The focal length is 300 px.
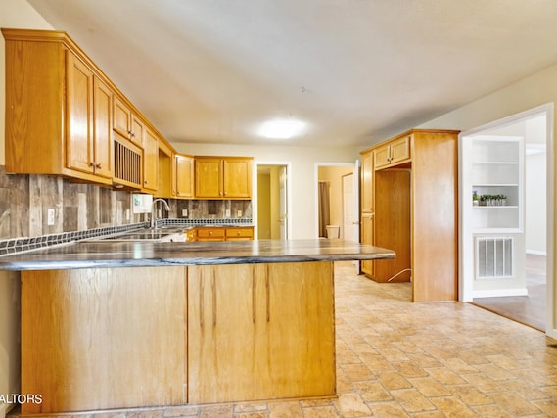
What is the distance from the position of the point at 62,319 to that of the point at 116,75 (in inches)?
89.6

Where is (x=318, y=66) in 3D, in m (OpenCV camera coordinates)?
(0.36, -1.29, 2.71)

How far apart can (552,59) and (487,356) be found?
2616 mm

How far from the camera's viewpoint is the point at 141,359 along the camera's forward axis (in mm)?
1725

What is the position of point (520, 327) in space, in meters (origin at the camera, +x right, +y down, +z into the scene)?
(2.44, 1.20, 3.12)

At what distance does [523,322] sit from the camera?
3221mm

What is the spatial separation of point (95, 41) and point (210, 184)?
135 inches

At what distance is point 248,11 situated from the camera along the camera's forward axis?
1.94m

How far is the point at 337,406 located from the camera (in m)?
1.82

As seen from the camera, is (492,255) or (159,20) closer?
(159,20)

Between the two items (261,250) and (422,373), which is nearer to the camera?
(261,250)

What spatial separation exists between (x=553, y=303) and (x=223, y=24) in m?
3.66

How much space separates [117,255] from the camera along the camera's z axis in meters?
1.51

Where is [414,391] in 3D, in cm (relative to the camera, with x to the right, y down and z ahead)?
(89, 120, 200)

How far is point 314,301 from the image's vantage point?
1.87 metres

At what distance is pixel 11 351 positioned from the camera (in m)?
1.69

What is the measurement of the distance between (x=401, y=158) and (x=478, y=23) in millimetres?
2094

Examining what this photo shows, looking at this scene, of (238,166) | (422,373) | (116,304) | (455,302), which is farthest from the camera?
(238,166)

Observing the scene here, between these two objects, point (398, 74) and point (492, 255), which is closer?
point (398, 74)

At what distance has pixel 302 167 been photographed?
6176 millimetres

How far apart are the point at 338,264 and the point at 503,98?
4419 mm

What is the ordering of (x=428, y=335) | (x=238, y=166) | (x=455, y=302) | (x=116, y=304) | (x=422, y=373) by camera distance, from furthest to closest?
(x=238, y=166) → (x=455, y=302) → (x=428, y=335) → (x=422, y=373) → (x=116, y=304)

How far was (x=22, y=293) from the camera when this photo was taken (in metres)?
1.62
